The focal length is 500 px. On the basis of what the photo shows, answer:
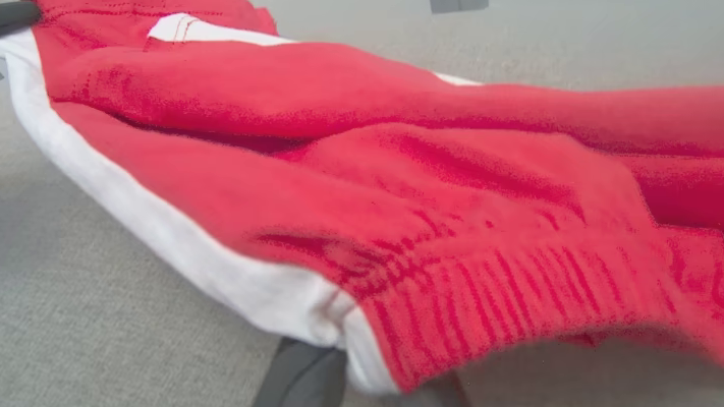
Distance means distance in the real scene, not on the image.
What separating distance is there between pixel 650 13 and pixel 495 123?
0.202 m

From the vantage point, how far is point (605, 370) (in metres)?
0.137

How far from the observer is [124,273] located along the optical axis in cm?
21.7

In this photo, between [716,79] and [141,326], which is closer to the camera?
[141,326]

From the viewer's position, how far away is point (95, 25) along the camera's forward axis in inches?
9.62

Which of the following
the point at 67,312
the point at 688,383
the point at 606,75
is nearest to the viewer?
the point at 688,383

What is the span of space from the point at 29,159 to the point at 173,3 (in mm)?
158

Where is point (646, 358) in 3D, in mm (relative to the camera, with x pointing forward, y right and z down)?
(137, 78, 43)

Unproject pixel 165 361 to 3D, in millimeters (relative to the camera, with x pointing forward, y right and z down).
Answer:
(178, -72, 58)

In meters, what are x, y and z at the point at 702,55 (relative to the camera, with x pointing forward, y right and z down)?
(0.240, 0.160, -0.070)

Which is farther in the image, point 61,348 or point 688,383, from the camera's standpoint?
point 61,348

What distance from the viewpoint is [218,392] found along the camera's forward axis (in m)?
0.164

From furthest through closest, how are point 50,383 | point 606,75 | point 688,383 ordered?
point 606,75 > point 50,383 > point 688,383

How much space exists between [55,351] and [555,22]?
0.313 m

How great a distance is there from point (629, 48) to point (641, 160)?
0.151m

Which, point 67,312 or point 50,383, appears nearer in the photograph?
point 50,383

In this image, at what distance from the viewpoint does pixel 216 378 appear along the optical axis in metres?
0.168

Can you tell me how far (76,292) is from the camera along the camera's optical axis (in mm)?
216

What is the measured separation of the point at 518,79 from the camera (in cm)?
25.2

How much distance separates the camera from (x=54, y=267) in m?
0.232

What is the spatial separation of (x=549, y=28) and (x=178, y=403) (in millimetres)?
278

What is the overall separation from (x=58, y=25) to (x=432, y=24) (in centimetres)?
22.5

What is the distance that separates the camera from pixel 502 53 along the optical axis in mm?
286
